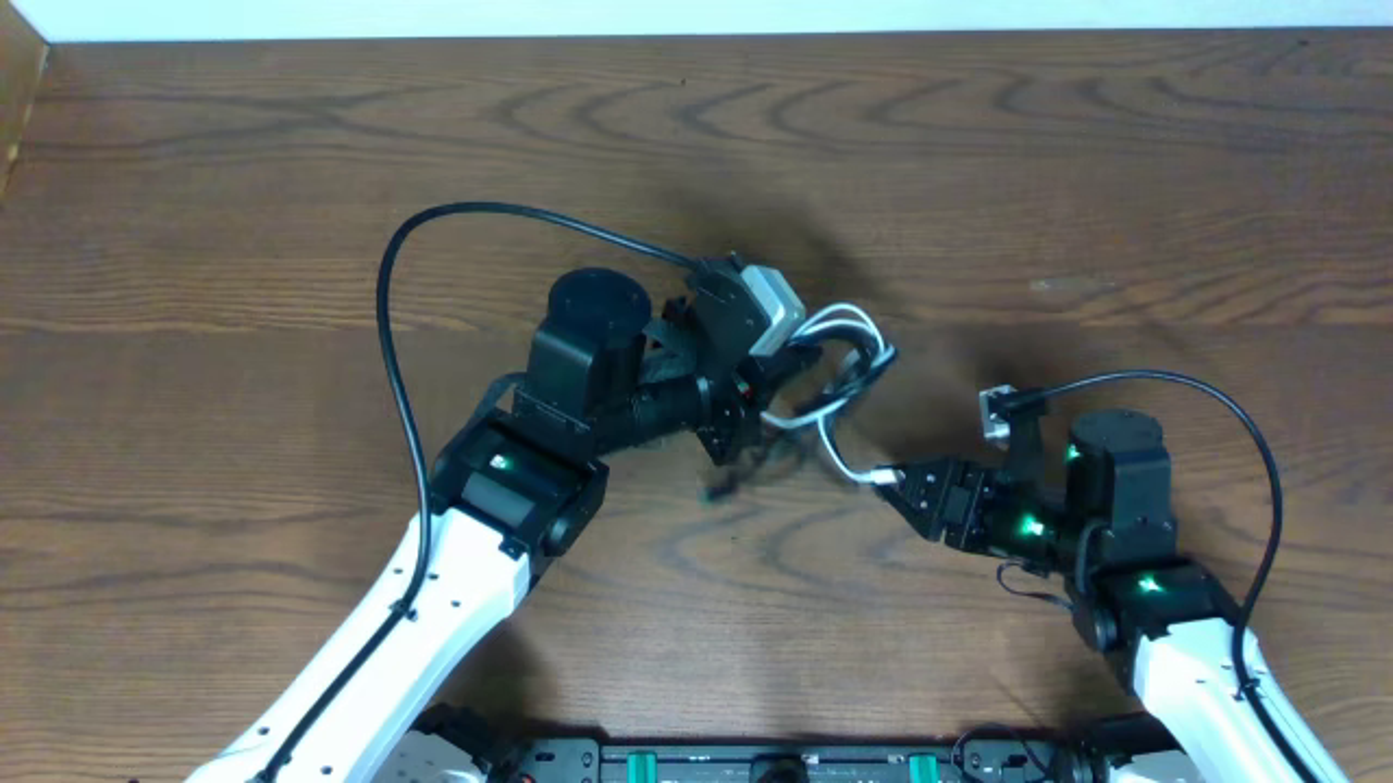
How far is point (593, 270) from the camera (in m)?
0.550
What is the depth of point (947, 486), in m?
0.737
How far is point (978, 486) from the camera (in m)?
0.717
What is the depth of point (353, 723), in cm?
44.6
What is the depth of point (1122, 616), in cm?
60.9
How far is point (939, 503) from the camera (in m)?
0.738
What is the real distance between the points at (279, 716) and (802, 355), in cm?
37.7
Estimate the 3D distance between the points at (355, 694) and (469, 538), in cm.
9.3
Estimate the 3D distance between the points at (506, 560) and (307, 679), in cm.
10.6
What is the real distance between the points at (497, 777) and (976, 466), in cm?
40.7
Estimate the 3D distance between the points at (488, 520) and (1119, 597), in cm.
38.6
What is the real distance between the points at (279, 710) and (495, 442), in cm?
17.2
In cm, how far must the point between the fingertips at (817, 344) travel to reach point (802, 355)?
3.1
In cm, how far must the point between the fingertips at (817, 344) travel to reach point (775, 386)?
4.3
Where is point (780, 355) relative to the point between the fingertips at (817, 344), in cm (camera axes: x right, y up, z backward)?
-3.0, -0.9, 4.9
